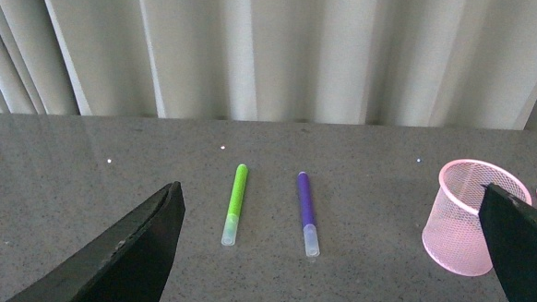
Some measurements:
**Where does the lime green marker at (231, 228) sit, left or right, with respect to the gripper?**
left

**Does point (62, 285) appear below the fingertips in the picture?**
yes

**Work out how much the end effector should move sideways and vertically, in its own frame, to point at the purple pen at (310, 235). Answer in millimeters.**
9 millimeters right; 256 millimeters down

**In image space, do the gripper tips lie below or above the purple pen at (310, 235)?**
above

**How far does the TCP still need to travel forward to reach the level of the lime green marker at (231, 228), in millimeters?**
230 millimeters

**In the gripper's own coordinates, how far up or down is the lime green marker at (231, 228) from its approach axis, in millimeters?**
252 millimeters down

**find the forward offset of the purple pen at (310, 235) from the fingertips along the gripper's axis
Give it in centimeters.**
22 centimeters

